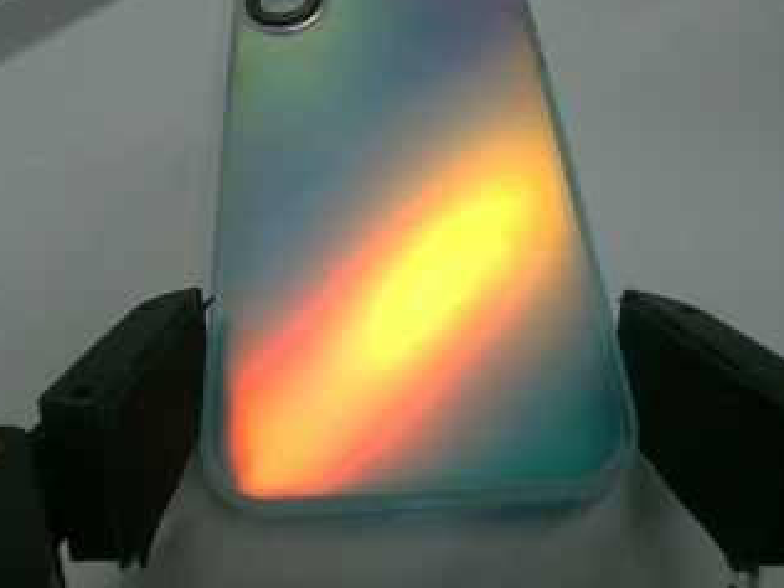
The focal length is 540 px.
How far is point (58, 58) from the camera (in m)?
0.143
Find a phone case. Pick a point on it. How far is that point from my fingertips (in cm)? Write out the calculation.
Where the fingertips would meet: pixel (399, 326), depth: about 11.4 cm
Phone case: pixel (415, 380), depth: about 8.8 cm
Ahead = object depth - fingertip depth = 8.8 - 11.4 = -2.6 cm
Right of the fingertips: about 0.1 cm
Down from the fingertips: about 0.7 cm
Total distance = sqrt(ahead^2 + right^2 + down^2) = sqrt((-2.6)^2 + 0.1^2 + 0.7^2) = 2.7 cm
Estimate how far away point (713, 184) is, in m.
0.127
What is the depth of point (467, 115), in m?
0.115
